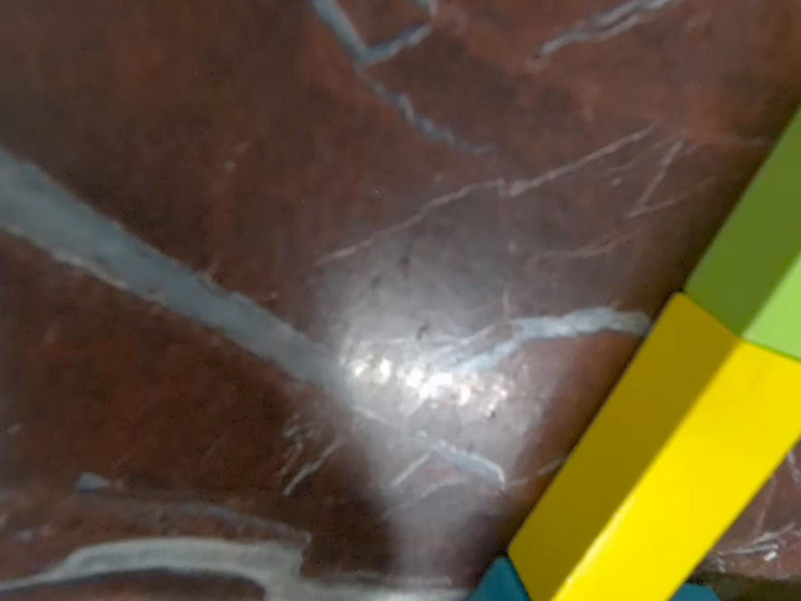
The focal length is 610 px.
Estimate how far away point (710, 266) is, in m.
0.08
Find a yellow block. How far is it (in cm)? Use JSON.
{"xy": [697, 427], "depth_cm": 8.3}
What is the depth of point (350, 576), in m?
0.10
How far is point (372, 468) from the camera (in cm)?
8.7
